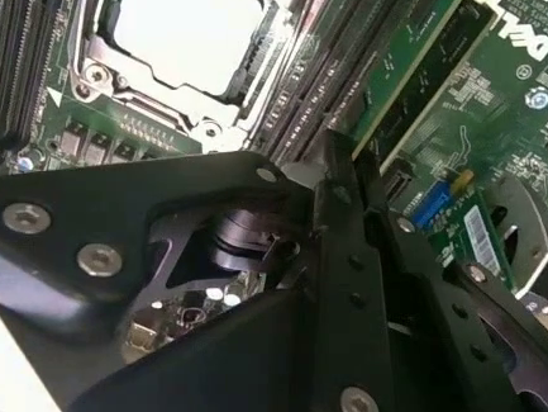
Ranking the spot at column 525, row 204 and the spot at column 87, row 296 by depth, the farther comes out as the spot at column 525, row 204.
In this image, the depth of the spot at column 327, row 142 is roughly 15.5cm.
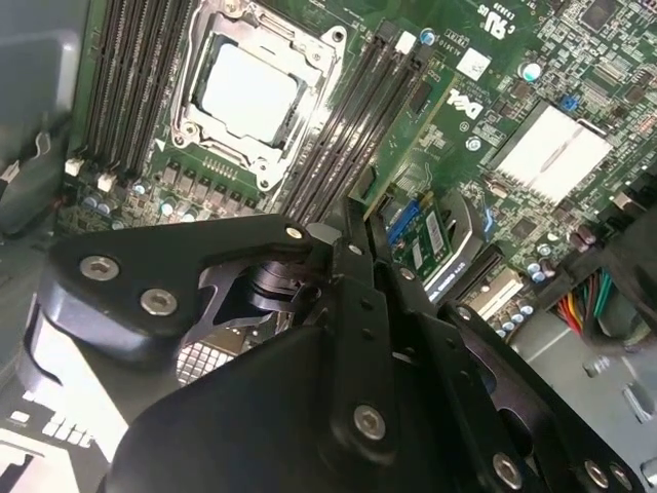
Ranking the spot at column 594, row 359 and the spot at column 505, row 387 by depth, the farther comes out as the spot at column 594, row 359.
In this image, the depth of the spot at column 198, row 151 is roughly 24.4cm.
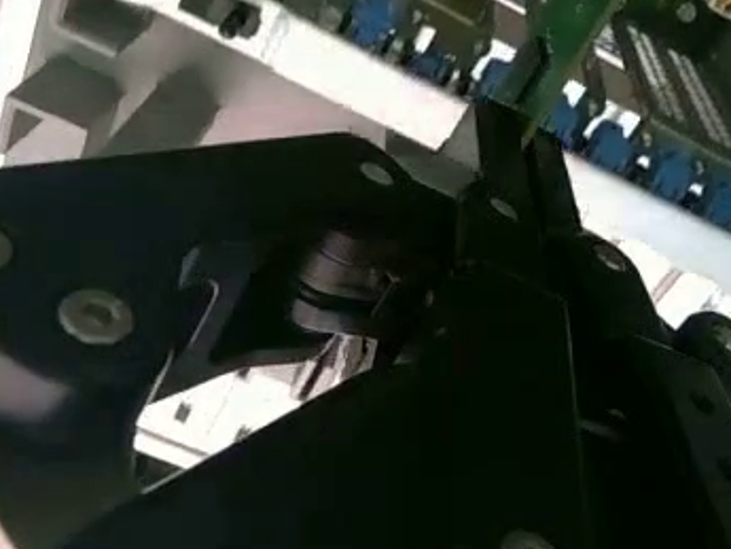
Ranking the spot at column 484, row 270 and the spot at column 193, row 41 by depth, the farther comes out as the spot at column 193, row 41.
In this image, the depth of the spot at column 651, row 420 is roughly 9.2cm.
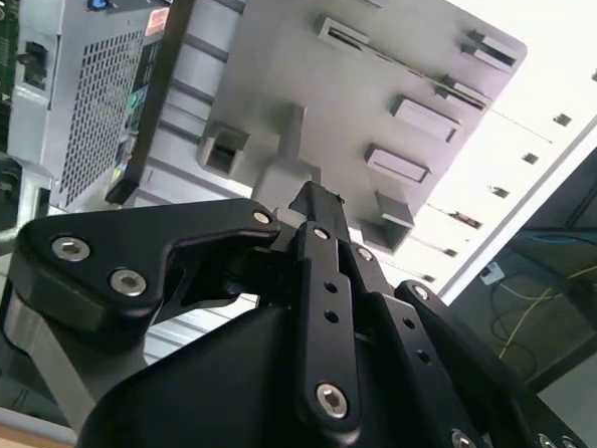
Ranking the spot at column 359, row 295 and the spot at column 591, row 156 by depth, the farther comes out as the spot at column 591, row 156.
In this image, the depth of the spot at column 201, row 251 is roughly 10.0cm.
